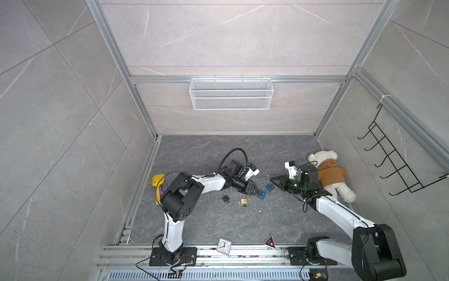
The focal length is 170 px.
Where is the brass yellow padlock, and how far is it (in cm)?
(244, 201), 91.1 cm
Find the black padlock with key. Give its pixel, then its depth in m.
(226, 198), 0.917 m
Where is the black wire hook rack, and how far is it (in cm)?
(376, 145), 76.1 cm
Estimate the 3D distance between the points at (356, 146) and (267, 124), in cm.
53.2
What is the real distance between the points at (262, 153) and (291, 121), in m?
0.313
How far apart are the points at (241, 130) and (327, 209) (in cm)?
78.6
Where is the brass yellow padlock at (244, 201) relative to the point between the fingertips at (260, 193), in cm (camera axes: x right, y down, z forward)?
-7.8, 5.7, 6.3
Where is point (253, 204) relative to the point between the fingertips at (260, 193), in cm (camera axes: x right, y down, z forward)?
-2.9, 7.2, 5.9
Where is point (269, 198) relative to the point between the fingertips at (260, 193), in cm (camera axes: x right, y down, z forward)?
6.4, 5.0, 8.1
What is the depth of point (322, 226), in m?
0.836
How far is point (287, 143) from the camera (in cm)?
118.9
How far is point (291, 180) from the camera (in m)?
0.767
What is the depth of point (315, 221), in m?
0.853
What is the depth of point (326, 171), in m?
0.961
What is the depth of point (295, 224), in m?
0.845
